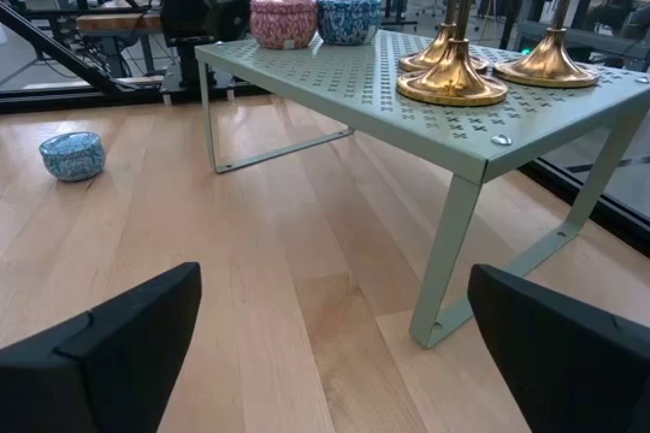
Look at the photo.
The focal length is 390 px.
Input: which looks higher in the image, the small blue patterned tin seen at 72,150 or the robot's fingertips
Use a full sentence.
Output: The small blue patterned tin seen at 72,150 is higher in the image.
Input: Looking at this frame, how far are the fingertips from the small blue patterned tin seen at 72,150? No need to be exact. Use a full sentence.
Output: Right now, the small blue patterned tin seen at 72,150 is 41cm from the gripper tips.
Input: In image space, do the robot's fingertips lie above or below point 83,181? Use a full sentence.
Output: The robot's fingertips appear below point 83,181 in the image.
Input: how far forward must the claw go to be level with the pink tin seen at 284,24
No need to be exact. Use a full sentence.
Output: To be level with the pink tin seen at 284,24, the gripper must still advance 29cm.
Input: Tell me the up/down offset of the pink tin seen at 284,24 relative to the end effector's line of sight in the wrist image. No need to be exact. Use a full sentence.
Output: Measured in the wrist cam image, the pink tin seen at 284,24's vertical distance from the end effector's aim line is 9cm up.
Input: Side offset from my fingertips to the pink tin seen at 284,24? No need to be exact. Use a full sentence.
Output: Measured sideways from the fingers, the position of the pink tin seen at 284,24 is 3cm to the left.
